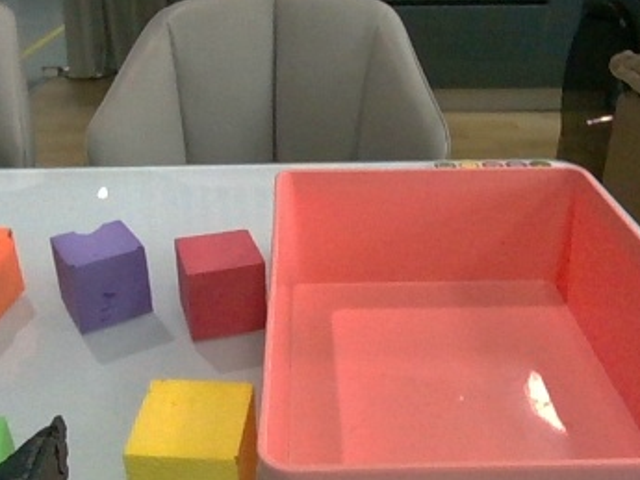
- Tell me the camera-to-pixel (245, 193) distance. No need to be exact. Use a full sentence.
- The camera sees pixel (245, 193) at a depth of 0.81 m.
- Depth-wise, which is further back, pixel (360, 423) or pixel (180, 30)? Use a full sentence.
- Comparing pixel (360, 423) with pixel (180, 30), the object at greater depth is pixel (180, 30).
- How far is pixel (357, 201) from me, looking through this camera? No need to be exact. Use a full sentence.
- The depth of pixel (357, 201) is 0.60 m.
